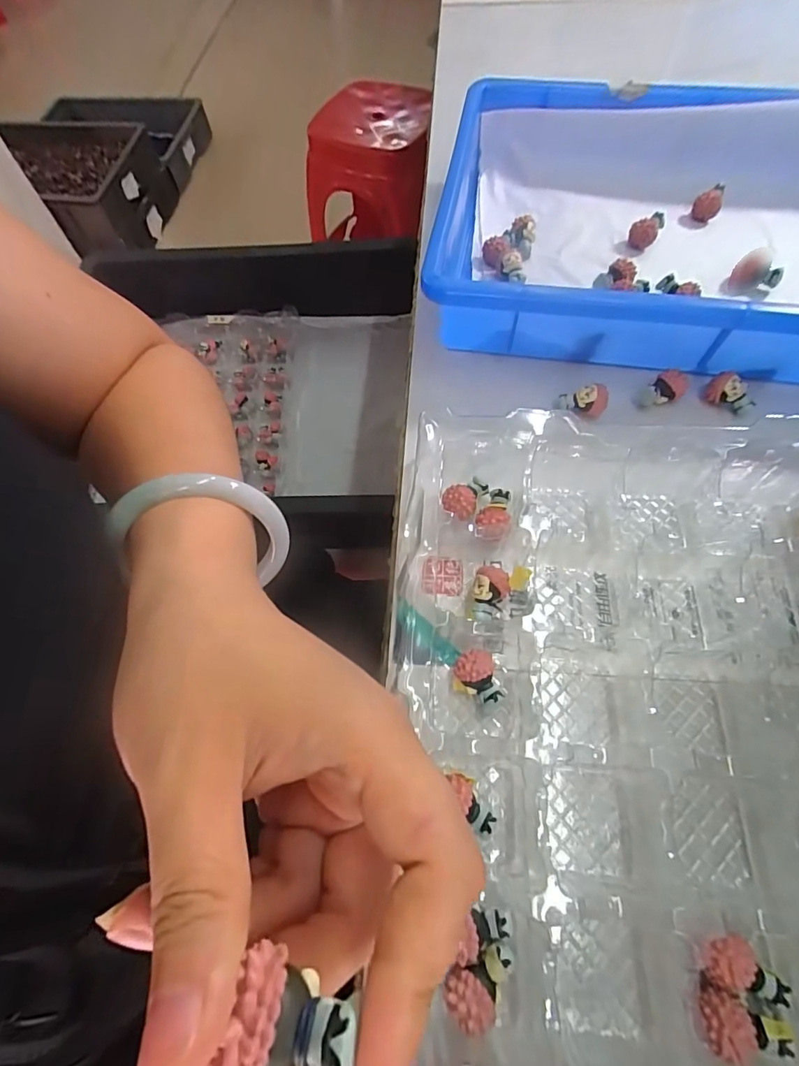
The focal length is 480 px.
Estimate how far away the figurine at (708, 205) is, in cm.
37.7
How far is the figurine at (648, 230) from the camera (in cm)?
36.7
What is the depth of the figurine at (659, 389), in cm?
31.2
